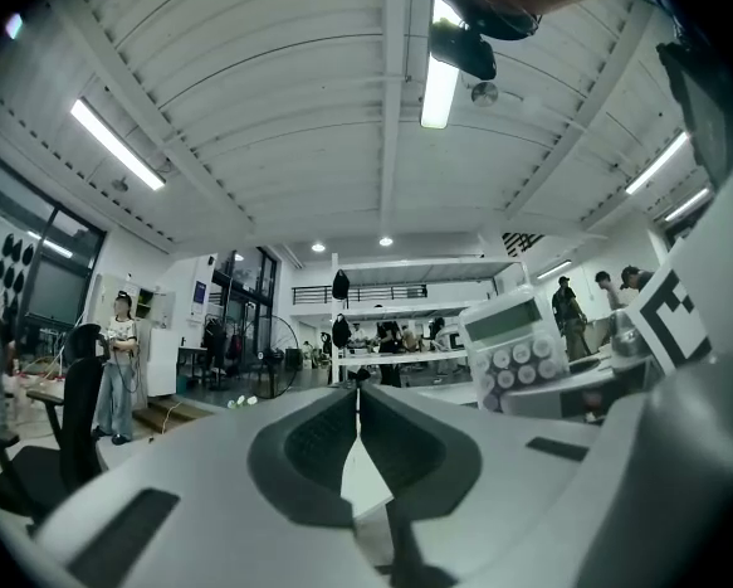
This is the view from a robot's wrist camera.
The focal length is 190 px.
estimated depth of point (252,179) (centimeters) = 171.8
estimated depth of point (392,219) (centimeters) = 247.2
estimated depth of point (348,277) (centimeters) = 199.3
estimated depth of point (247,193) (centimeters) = 189.5
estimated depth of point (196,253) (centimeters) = 251.4
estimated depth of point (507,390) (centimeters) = 13.9
